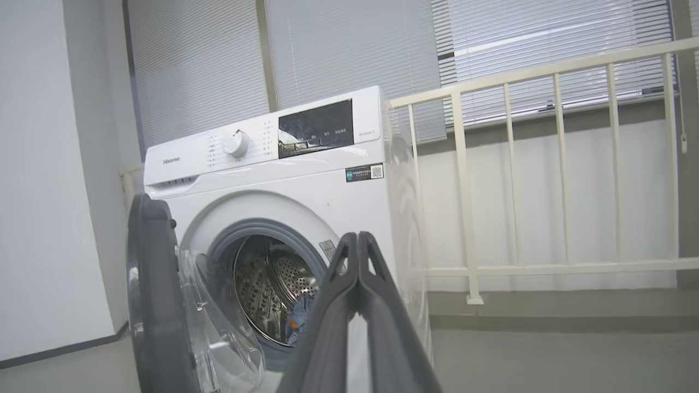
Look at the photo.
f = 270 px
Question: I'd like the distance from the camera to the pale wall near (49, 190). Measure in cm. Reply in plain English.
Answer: Relative to the camera, the pale wall near (49, 190) sits at a depth of 121.9 centimeters.

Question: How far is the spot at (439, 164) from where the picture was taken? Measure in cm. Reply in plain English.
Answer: The spot at (439, 164) sits 113.4 centimeters from the camera.

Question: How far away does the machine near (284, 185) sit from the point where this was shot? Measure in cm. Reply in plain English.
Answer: The depth of the machine near (284, 185) is 48.0 centimeters.

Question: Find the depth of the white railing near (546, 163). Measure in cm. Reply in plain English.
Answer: The depth of the white railing near (546, 163) is 103.3 centimeters.

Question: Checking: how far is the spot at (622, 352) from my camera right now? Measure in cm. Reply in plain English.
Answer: Looking through the camera, the spot at (622, 352) is about 79.8 centimeters away.

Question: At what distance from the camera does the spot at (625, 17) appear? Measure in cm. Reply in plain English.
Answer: The distance from the camera to the spot at (625, 17) is 91.5 centimeters.

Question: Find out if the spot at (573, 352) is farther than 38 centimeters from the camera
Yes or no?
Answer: yes

